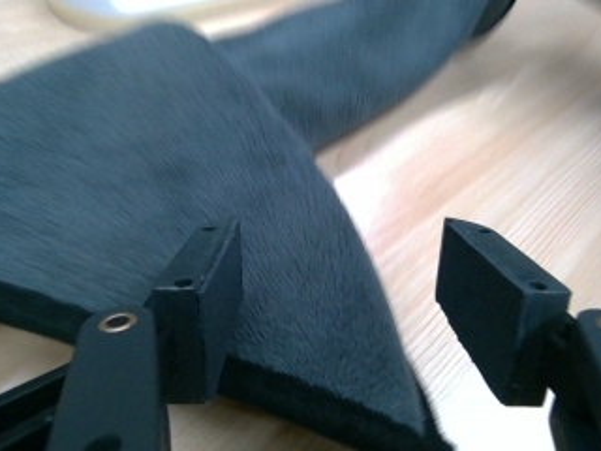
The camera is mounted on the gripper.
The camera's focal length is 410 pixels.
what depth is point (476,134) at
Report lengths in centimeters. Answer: Its depth is about 23.0 cm.
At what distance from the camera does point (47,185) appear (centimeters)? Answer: Estimated at 15.1 cm.
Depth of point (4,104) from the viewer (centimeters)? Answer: It's roughly 16.2 cm from the lens.
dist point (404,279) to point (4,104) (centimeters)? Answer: They're about 17.5 cm apart.
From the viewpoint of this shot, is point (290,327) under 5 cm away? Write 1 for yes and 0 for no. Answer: 0
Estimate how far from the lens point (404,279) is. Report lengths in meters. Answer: Looks like 0.166 m.
